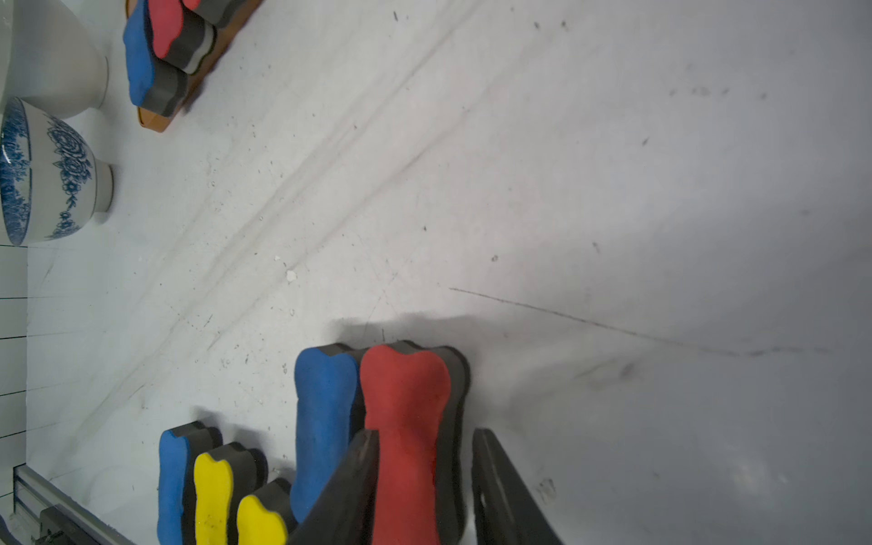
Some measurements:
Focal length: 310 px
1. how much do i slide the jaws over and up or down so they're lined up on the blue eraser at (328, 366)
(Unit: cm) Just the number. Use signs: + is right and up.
[-3.5, 1.1]
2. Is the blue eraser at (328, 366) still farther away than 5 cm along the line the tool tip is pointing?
No
